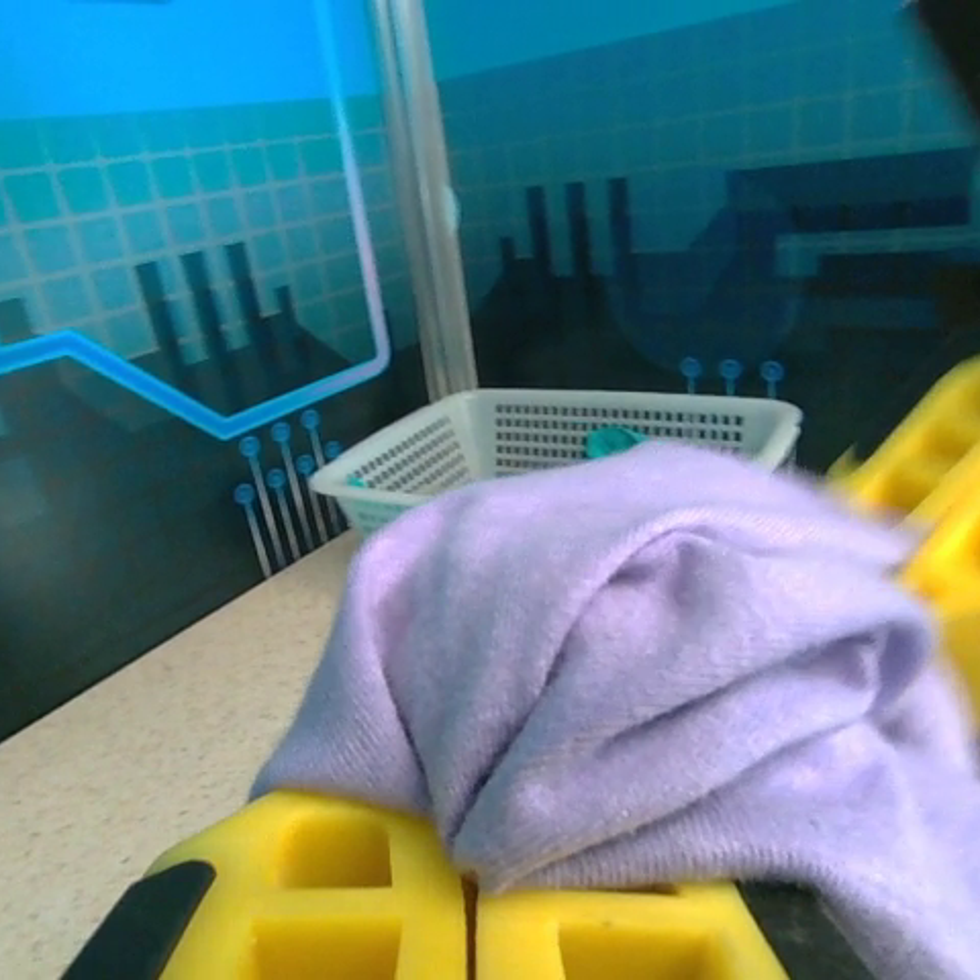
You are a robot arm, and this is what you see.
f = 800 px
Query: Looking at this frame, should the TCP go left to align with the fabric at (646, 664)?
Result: no
